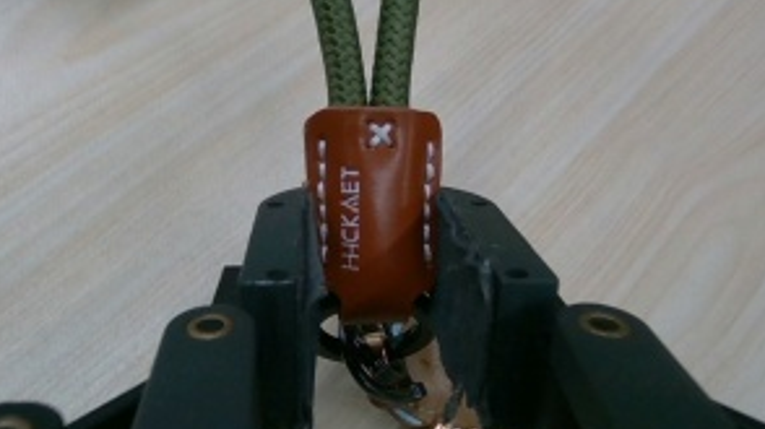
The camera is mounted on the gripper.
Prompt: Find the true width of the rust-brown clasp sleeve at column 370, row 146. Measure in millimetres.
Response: roughly 20 mm

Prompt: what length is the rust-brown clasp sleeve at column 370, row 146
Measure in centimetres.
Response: roughly 3.5 cm

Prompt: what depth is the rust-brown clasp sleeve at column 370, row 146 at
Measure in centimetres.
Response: roughly 9.1 cm

